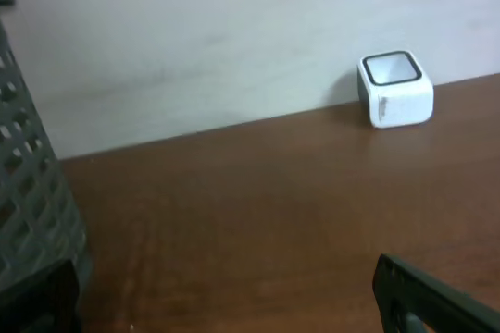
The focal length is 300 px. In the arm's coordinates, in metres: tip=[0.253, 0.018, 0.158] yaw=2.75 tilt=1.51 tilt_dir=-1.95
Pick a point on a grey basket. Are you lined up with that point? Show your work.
Grey basket: at (7, 226)
Where the gripper would land, going straight down: below the image
Offset right in the image: about -0.175 m
Offset up in the image: about 0.105 m
Image right, in the arm's axes = (cos(yaw), sin(yaw)) = (cos(2.75), sin(2.75)) = (-0.924, 0.382)
Image up, in the arm's axes = (-sin(yaw), cos(yaw)) = (-0.382, -0.924)
Move = offset right * image right + offset up * image up = -0.175 * (-0.924, 0.382) + 0.105 * (-0.382, -0.924) = (0.122, -0.164) m
Goal = tip + move = (0.253, 0.018) + (0.122, -0.164) = (0.375, -0.146) m
Distance to move = sqrt(0.122^2 + (-0.164)^2) = 0.204 m
Lined up (within 0.02 m)? 0.204 >= 0.02, so no
